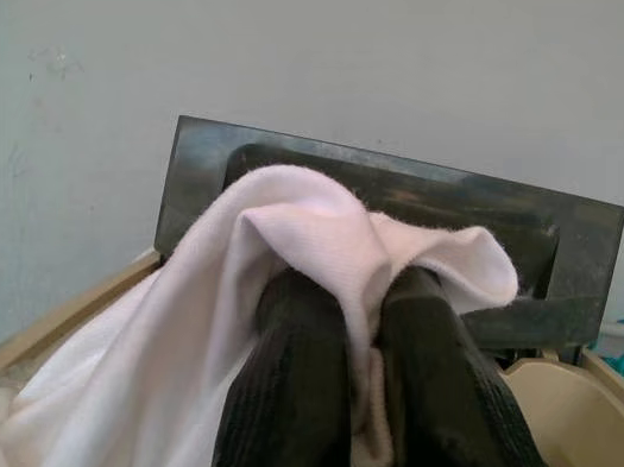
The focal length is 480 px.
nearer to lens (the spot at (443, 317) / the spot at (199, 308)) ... The spot at (443, 317)
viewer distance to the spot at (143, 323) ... 8.4 centimeters
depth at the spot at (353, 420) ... 6.8 centimeters
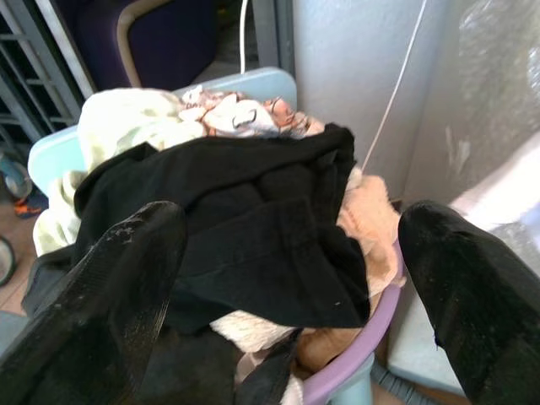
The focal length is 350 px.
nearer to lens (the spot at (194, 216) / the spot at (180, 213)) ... The spot at (180, 213)
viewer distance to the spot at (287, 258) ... 20.6 centimeters
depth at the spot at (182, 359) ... 20.6 centimeters
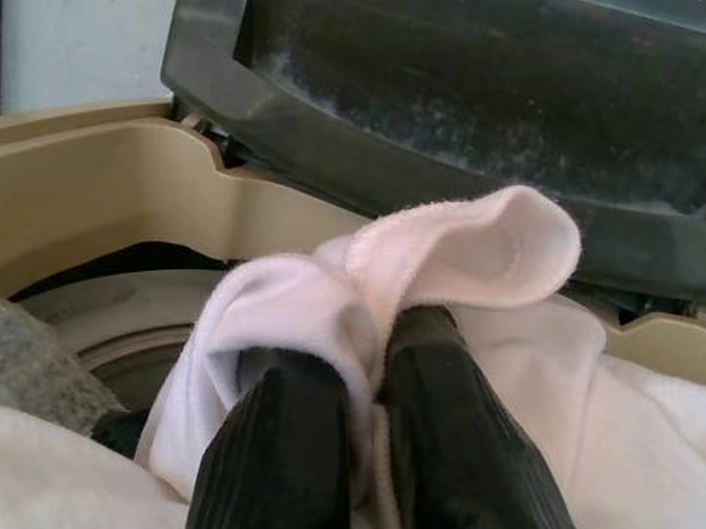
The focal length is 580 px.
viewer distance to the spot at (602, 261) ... 35.5 centimeters
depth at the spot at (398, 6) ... 36.1 centimeters
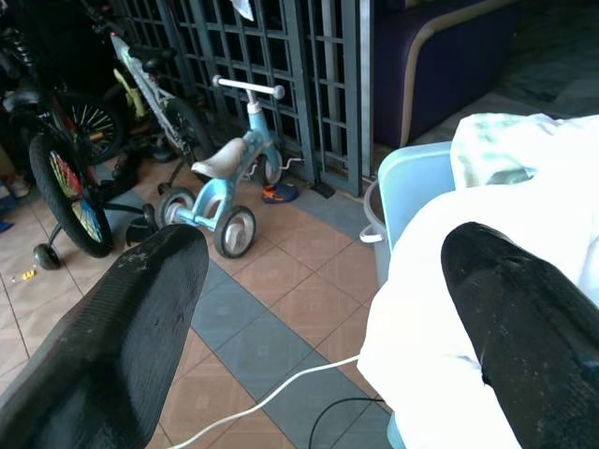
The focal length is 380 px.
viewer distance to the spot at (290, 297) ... 108.3 centimeters
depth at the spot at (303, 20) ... 114.1 centimeters
